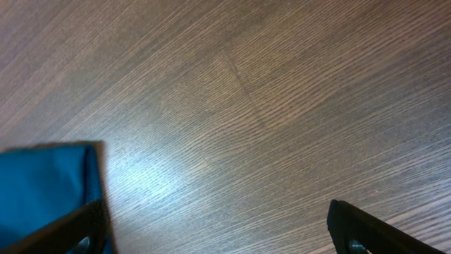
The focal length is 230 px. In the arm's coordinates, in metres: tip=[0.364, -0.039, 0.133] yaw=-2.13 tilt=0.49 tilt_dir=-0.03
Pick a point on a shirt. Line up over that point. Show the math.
Shirt: at (42, 190)
Spot straight below the gripper: (261, 159)
Offset right in the picture: about -0.309 m
Offset up in the picture: about -0.060 m
Picture right, in the arm's axes = (cos(yaw), sin(yaw)) = (cos(-2.13), sin(-2.13)) = (-0.531, -0.848)
Picture up, in the arm's axes = (-sin(yaw), cos(yaw)) = (0.848, -0.531)
Move = offset right * picture right + offset up * picture up = -0.309 * (-0.531, -0.848) + (-0.060) * (0.848, -0.531) = (0.113, 0.294) m
Target = tip + move = (0.364, -0.039) + (0.113, 0.294) = (0.477, 0.255) m
Length of the move = sqrt(0.113^2 + 0.294^2) = 0.315 m
Lined up before the move (within 0.02 m)? 0.315 >= 0.02, so no
